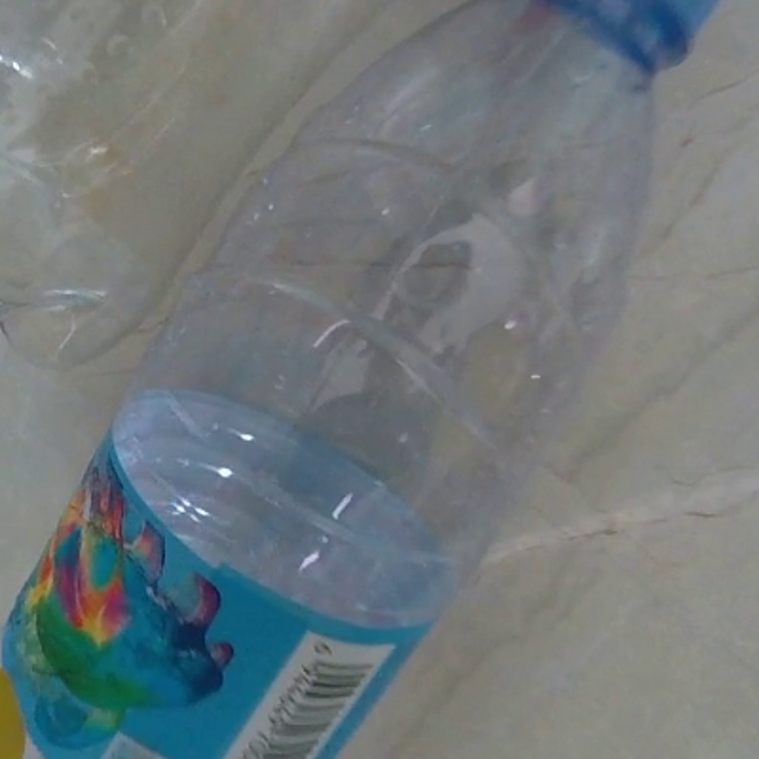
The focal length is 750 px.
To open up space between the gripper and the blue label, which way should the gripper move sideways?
right

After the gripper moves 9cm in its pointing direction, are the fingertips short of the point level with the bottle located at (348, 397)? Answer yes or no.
no

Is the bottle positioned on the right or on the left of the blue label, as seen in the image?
right

